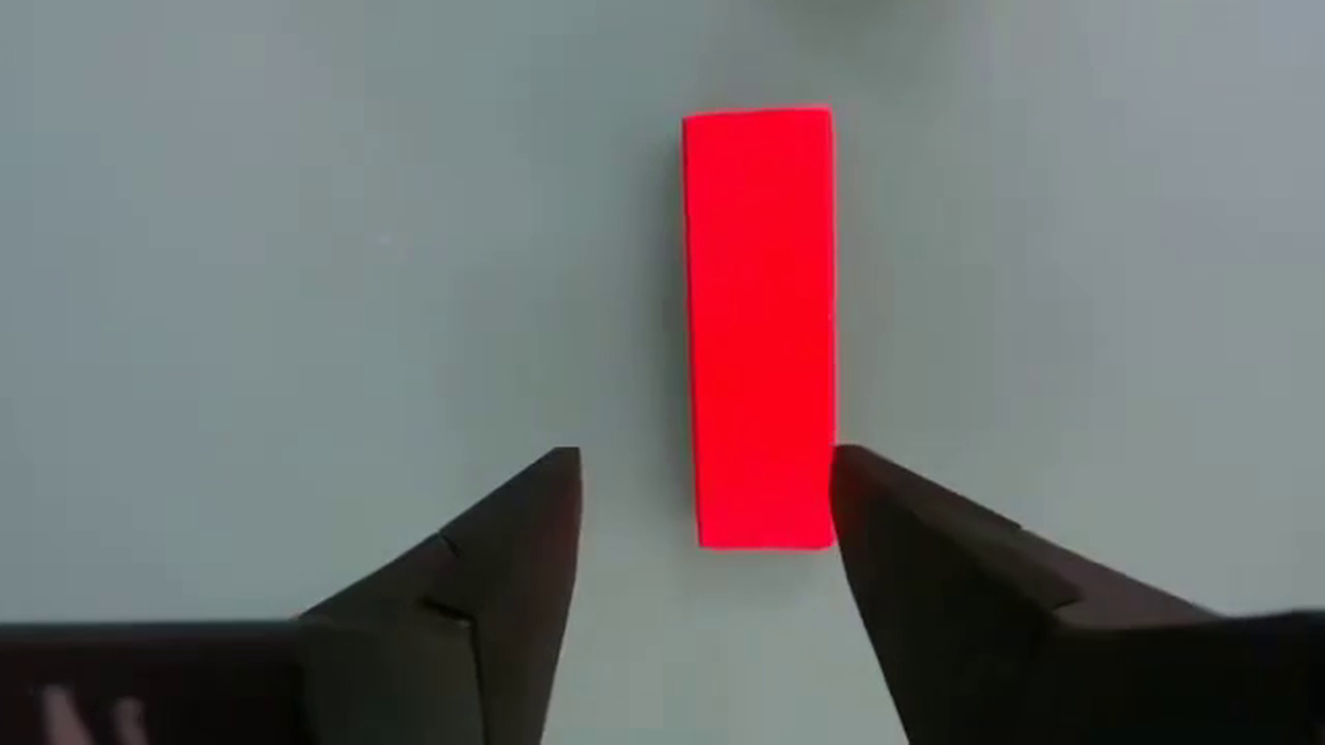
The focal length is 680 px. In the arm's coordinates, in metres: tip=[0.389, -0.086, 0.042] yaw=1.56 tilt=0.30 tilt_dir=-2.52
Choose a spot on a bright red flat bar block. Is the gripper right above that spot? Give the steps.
Bright red flat bar block: at (760, 328)
Where the gripper would land: (738, 432)
Gap right in the picture: about 0.004 m
Gap up in the picture: about 0.022 m
Picture right, in the arm's axes = (cos(yaw), sin(yaw)) = (cos(1.56), sin(1.56)) = (0.011, 1.000)
Picture up, in the arm's axes = (-sin(yaw), cos(yaw)) = (-1.000, 0.011)
Move = gap right * picture right + gap up * picture up = 0.004 * (0.011, 1.000) + 0.022 * (-1.000, 0.011) = (-0.022, 0.004) m
Goal = tip + move = (0.389, -0.086) + (-0.022, 0.004) = (0.367, -0.082) m
Distance to move = sqrt((-0.022)^2 + 0.004^2) = 0.022 m
Lined up (within 0.02 m)? 0.022 >= 0.02, so no
